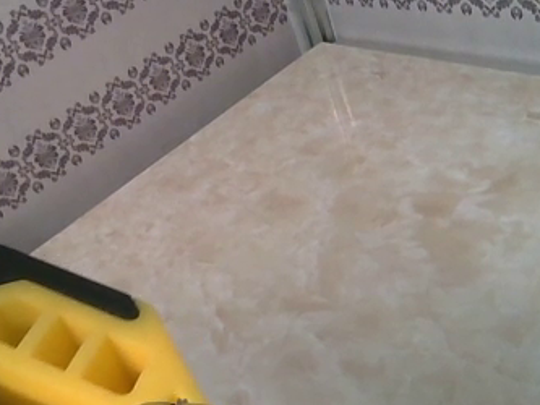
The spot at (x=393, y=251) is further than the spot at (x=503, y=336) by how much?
about 9.3 centimetres
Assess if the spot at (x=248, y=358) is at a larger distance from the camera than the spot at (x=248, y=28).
no
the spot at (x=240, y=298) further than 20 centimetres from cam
yes
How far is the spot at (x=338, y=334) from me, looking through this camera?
about 49.7 centimetres
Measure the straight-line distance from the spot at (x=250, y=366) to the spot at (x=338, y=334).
about 7.1 centimetres
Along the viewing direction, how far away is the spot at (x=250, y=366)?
about 49.7 centimetres
